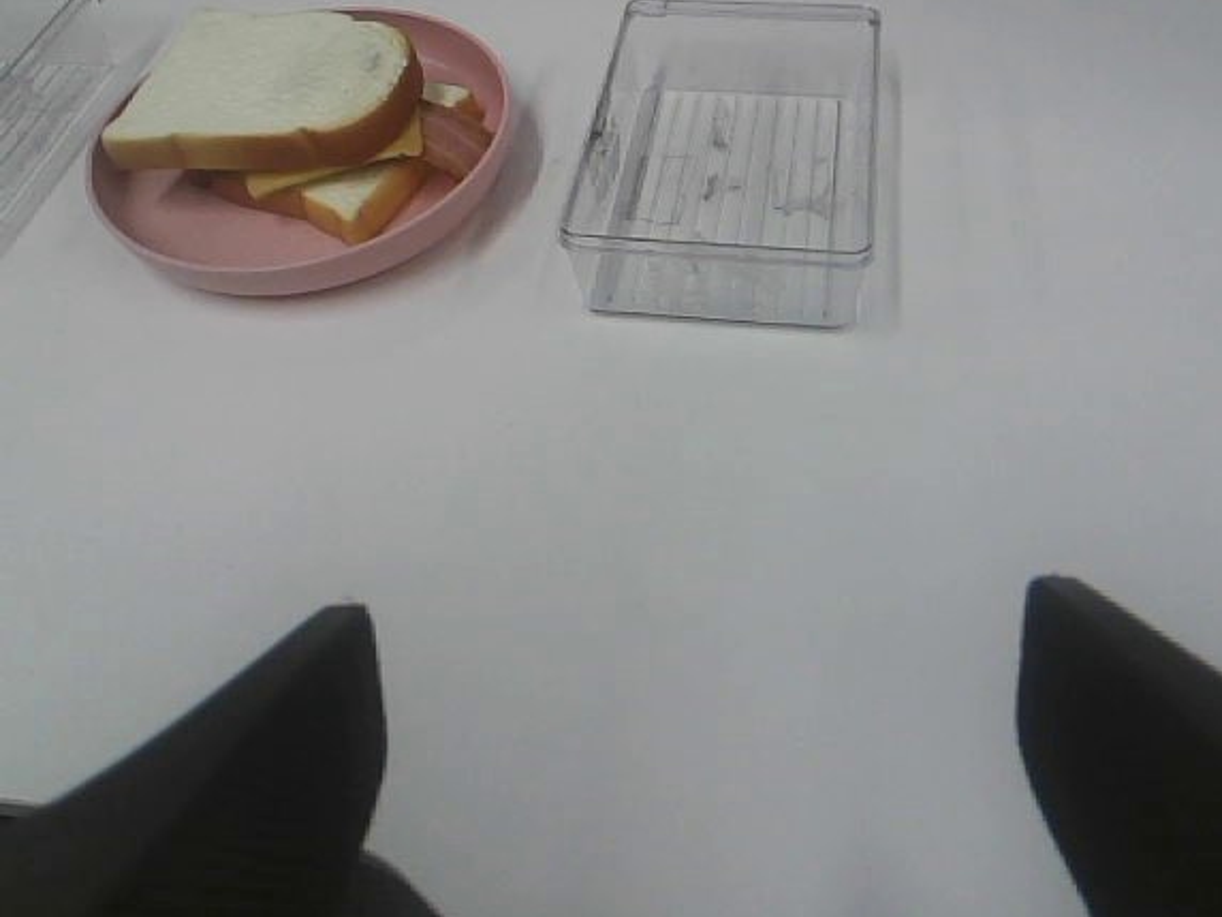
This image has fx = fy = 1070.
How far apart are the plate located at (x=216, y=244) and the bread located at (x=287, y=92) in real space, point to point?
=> 8.0 centimeters
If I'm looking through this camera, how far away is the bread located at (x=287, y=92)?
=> 50.5 centimeters
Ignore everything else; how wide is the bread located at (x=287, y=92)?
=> 13.1 centimeters
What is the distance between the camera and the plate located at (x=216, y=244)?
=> 51.3 centimeters
